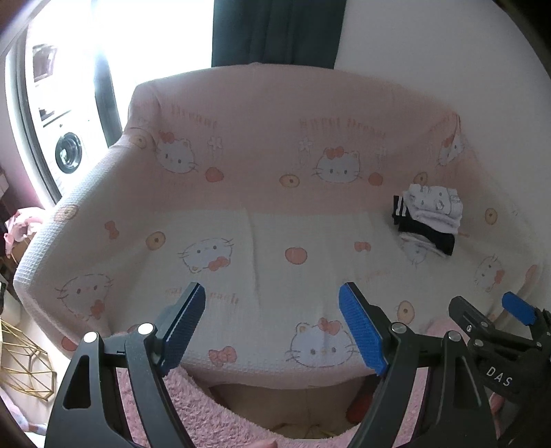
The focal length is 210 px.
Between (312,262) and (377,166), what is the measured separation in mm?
485

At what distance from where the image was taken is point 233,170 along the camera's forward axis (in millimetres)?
720

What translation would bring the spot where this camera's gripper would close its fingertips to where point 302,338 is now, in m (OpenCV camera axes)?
(0.057, 0.178, 0.249)

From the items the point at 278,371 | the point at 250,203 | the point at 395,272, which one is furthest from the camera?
the point at 250,203

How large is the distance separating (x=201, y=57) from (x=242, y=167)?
0.484 m

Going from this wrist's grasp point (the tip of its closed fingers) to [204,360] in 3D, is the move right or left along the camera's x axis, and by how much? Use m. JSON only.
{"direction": "left", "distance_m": 0.134}

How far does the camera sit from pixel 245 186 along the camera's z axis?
0.702 metres

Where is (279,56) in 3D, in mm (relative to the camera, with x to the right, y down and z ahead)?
(19, -568, 518)

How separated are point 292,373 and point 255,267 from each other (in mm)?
262

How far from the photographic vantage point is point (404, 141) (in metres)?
0.646

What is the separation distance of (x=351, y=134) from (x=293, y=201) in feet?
1.025

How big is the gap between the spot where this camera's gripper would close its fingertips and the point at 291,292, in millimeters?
347

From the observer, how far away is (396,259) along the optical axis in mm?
514

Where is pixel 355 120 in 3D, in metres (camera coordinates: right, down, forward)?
(0.278, -0.376, 0.612)

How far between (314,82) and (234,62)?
11.60 inches

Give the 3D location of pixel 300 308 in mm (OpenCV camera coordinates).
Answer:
(58, 165, 429)

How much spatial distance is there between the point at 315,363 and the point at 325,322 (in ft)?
0.293

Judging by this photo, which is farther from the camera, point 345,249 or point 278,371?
point 345,249

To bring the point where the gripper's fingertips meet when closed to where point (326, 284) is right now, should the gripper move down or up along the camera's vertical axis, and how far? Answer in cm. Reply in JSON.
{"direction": "down", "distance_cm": 9.0}

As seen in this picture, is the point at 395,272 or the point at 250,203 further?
the point at 250,203

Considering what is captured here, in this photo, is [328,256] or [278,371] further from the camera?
[328,256]

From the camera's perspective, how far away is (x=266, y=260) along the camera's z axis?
523mm

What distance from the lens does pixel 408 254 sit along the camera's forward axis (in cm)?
52.1

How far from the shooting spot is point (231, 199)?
0.681 metres

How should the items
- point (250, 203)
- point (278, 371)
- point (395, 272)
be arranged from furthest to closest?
1. point (250, 203)
2. point (395, 272)
3. point (278, 371)

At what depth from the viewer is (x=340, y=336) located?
0.374 metres

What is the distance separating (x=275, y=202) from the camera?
671 mm
